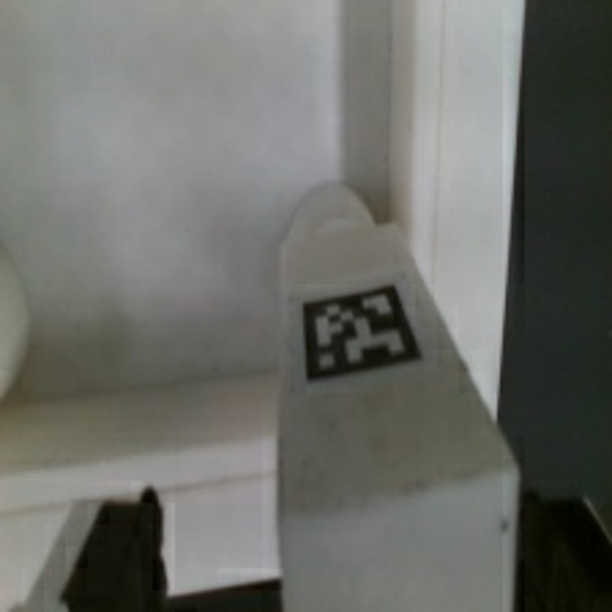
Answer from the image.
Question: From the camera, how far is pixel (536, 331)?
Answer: Approximately 0.157 meters.

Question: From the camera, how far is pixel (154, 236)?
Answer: Approximately 0.138 meters.

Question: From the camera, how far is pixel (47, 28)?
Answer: Approximately 0.124 meters.

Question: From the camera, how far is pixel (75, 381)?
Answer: Approximately 0.145 meters.

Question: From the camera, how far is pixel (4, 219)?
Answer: Approximately 0.133 meters.

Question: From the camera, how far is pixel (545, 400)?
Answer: Approximately 0.163 meters.

